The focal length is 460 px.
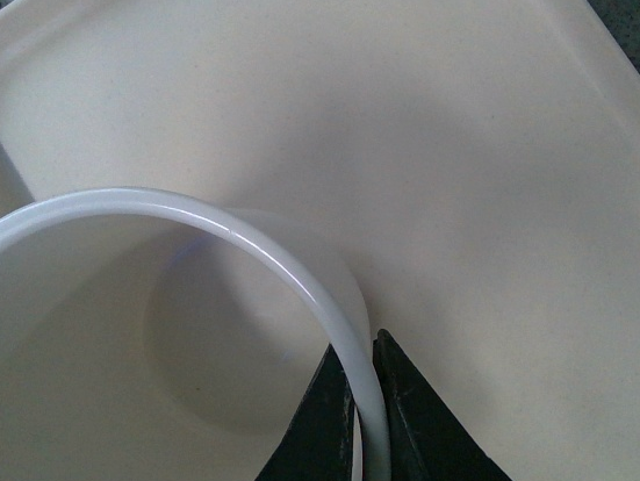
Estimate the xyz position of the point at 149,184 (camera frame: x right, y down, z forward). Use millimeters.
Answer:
(-65, -22, 178)

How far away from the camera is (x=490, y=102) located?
174 mm

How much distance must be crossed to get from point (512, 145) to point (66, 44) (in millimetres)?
177

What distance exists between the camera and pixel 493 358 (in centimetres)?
16.9

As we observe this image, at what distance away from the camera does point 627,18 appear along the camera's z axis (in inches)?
6.83

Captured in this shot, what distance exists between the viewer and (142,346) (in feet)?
0.54

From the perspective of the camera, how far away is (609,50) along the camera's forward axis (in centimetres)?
16.6

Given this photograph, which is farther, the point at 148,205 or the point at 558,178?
the point at 558,178

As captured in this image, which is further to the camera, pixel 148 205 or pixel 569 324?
pixel 569 324

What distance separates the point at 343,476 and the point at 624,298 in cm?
15.4

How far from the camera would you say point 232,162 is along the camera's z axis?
6.95 inches

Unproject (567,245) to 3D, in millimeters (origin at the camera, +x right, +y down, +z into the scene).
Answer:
(92, 2, 170)

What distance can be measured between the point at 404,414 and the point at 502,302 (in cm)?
11.2

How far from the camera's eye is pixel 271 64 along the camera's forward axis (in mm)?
178

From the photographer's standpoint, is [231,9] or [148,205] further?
[231,9]

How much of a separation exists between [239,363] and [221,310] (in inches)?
0.80

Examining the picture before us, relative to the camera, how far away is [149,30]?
0.18m

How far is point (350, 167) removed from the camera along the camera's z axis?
0.574 feet

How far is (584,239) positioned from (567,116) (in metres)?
0.05

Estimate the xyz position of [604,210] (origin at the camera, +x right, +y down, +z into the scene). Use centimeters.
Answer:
(10.6, -1.1, 17.0)

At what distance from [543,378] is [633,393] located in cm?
3.4
